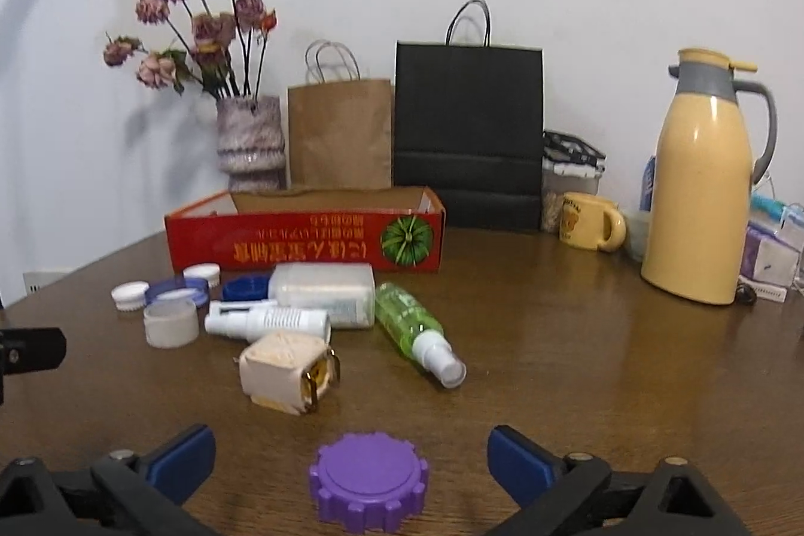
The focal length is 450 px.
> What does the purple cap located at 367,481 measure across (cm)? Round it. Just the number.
5
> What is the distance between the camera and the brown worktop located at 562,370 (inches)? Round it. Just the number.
12
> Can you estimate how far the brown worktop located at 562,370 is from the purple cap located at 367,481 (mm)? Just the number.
189
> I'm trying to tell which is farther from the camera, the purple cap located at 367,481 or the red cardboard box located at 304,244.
red cardboard box
